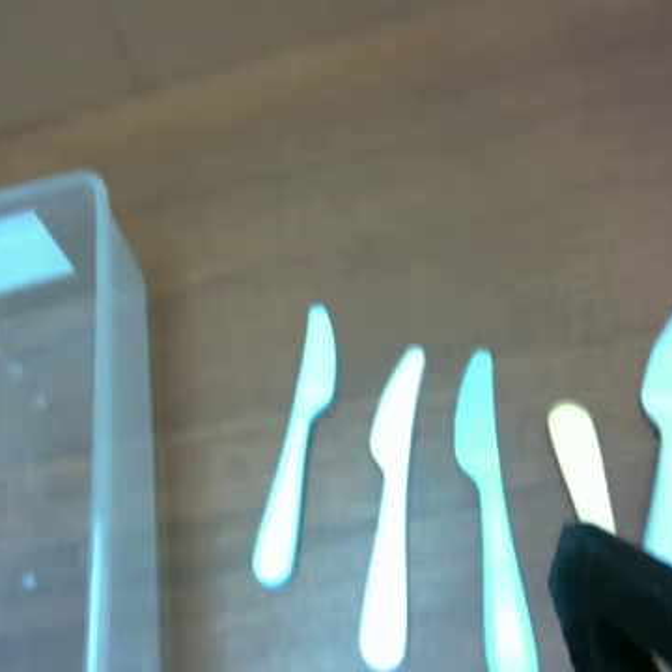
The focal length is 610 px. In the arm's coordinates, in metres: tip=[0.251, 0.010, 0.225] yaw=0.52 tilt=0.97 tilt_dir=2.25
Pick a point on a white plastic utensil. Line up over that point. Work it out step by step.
White plastic utensil: pixel (275, 547)
Spot straight below the gripper: (365, 644)
Error right in the picture: about -0.045 m
Error up in the picture: about 0.048 m
Picture right, in the arm's axes = (cos(yaw), sin(yaw)) = (cos(0.52), sin(0.52)) = (0.868, 0.497)
Picture up, in the arm's axes = (-sin(yaw), cos(yaw)) = (-0.497, 0.868)
Move = error right * picture right + error up * picture up = -0.045 * (0.868, 0.497) + 0.048 * (-0.497, 0.868) = (-0.063, 0.019) m
New position = tip + move = (0.251, 0.010) + (-0.063, 0.019) = (0.188, 0.029) m
Length of the move = sqrt((-0.063)^2 + 0.019^2) = 0.066 m
Lined up before the move (within 0.02 m)? 0.066 >= 0.02, so no
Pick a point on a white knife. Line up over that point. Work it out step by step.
White knife: pixel (669, 374)
Spot straight below the gripper: (365, 644)
Error right in the picture: about 0.172 m
Error up in the picture: about 0.130 m
Picture right, in the arm's axes = (cos(yaw), sin(yaw)) = (cos(0.52), sin(0.52)) = (0.868, 0.497)
Picture up, in the arm's axes = (-sin(yaw), cos(yaw)) = (-0.497, 0.868)
Move = error right * picture right + error up * picture up = 0.172 * (0.868, 0.497) + 0.130 * (-0.497, 0.868) = (0.085, 0.198) m
New position = tip + move = (0.251, 0.010) + (0.085, 0.198) = (0.336, 0.208) m
Length of the move = sqrt(0.085^2 + 0.198^2) = 0.215 m
Lined up before the move (within 0.02 m)? 0.215 >= 0.02, so no
